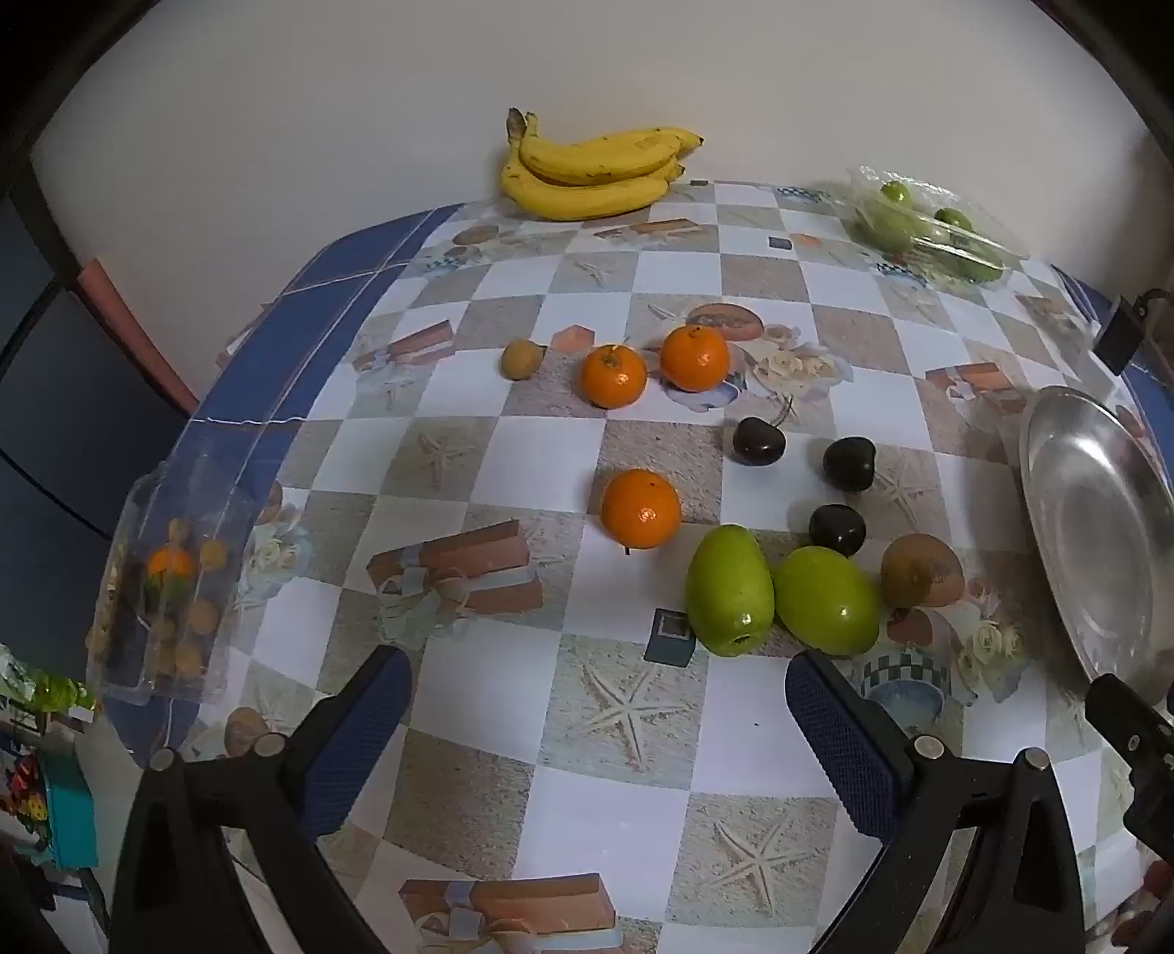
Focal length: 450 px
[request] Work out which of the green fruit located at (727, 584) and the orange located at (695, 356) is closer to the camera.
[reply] The green fruit is nearer the lens.
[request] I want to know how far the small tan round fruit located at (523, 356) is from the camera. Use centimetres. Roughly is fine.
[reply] Depth: 26 centimetres.
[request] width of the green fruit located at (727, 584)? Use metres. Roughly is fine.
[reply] That'd be about 0.03 metres.
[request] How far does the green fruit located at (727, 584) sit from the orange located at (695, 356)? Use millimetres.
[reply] Best guess: 131 millimetres.
